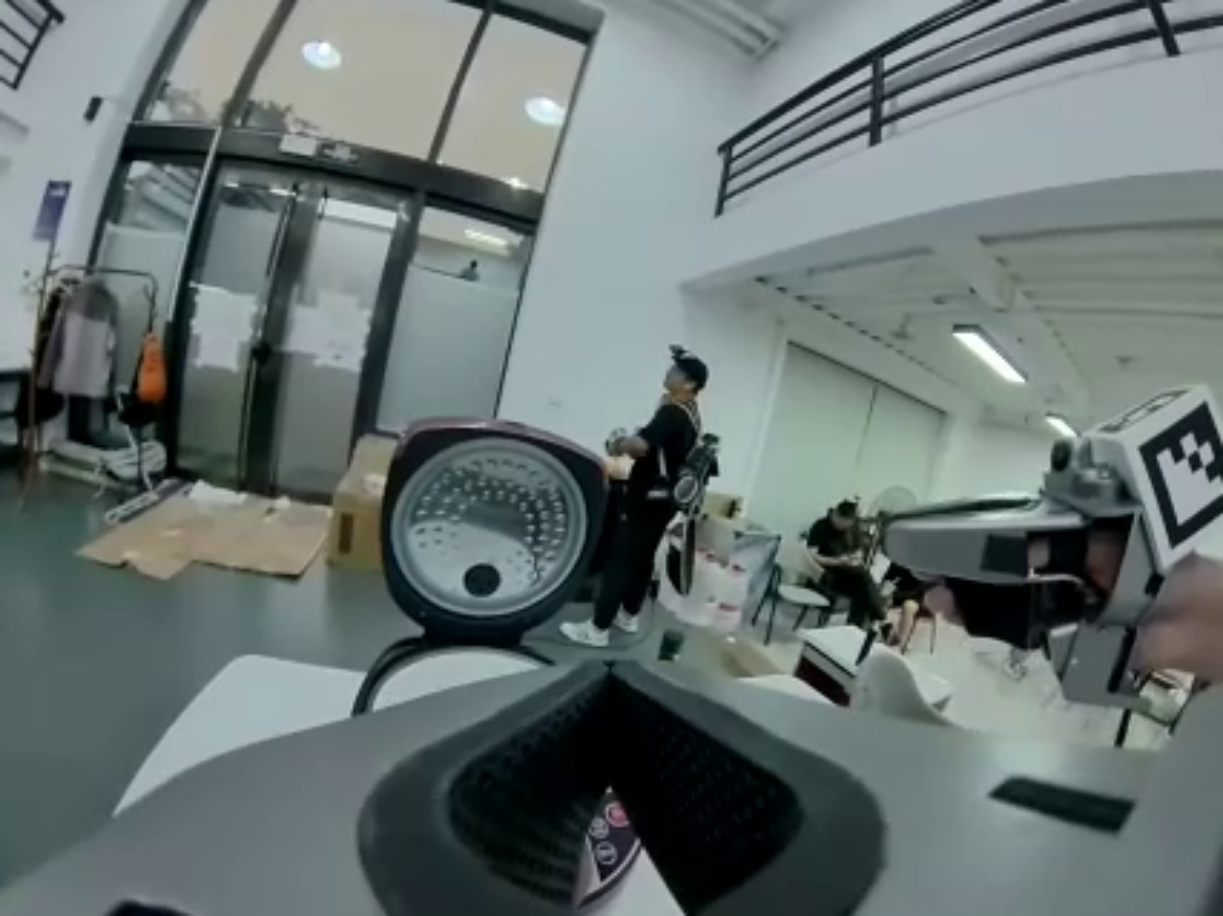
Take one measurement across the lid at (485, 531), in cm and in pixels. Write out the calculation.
True size ≈ 25.7 cm
Opposite edges: (383, 519), (596, 545)
Apparent size = √((596 − 383)² + (545 − 519)²) = 215 px
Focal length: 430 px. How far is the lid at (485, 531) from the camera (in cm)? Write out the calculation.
Depth = focal length × true size / apparent size = 430 × 25.7 / 215 = 51.4 cm
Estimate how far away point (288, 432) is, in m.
2.800
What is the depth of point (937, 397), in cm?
481.0
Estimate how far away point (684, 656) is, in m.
2.414
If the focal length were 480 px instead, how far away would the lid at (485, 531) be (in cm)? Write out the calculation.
Depth = focal length × true size / apparent size = 480 × 25.7 / 215 = 57.4 cm
